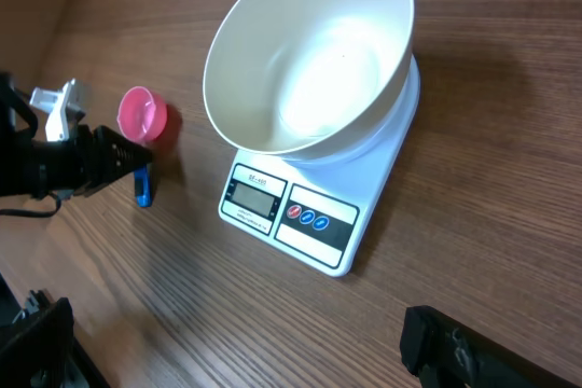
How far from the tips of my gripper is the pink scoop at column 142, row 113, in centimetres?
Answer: About 43.8 centimeters
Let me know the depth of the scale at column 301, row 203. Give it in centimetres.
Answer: About 31.3 centimeters
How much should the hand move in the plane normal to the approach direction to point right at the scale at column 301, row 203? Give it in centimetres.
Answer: 5.1 centimeters to the right / 6.7 centimeters down
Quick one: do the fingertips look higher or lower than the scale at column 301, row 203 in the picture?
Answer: Lower
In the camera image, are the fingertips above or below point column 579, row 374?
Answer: Above
